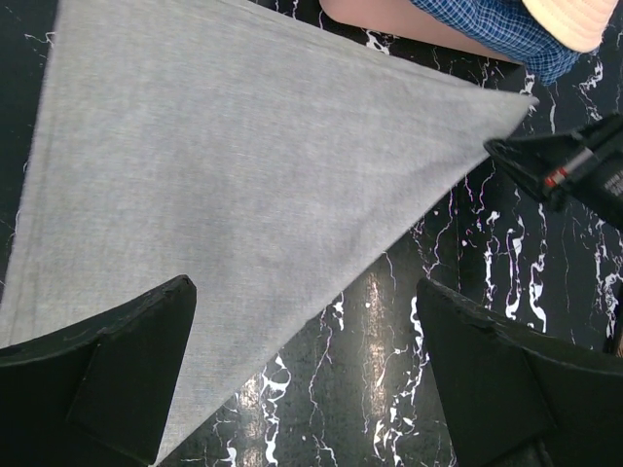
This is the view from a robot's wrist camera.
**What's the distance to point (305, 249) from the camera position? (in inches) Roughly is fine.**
~14 inches

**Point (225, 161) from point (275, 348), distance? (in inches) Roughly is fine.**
~7 inches

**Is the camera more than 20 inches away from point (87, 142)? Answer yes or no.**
no

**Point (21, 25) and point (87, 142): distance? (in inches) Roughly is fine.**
~4 inches

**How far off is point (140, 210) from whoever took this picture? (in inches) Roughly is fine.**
~12 inches

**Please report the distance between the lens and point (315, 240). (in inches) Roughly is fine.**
~14 inches

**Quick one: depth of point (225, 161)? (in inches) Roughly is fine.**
~13 inches

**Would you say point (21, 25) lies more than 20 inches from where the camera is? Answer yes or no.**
no

